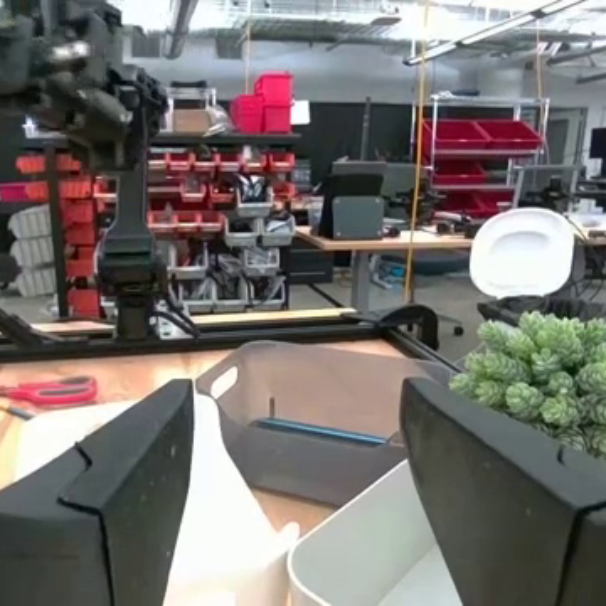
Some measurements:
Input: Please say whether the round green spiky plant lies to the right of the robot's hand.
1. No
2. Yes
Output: 2. Yes
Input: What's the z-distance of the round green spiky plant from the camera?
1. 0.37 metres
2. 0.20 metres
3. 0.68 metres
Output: 1. 0.37 metres
